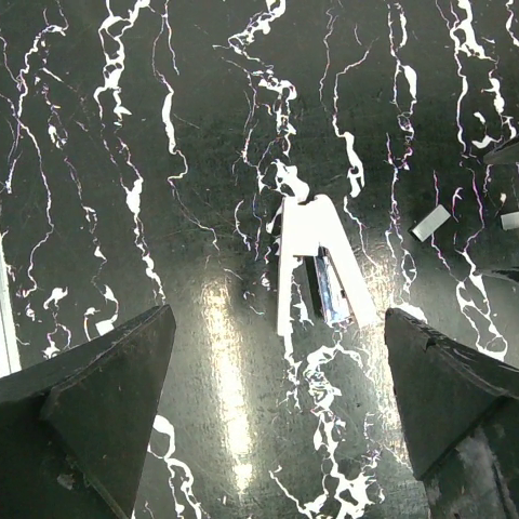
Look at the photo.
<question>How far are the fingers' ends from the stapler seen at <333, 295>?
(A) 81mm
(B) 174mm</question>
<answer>B</answer>
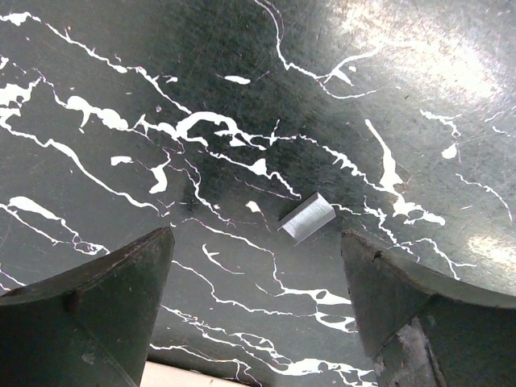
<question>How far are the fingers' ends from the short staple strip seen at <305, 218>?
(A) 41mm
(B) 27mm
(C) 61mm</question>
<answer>B</answer>
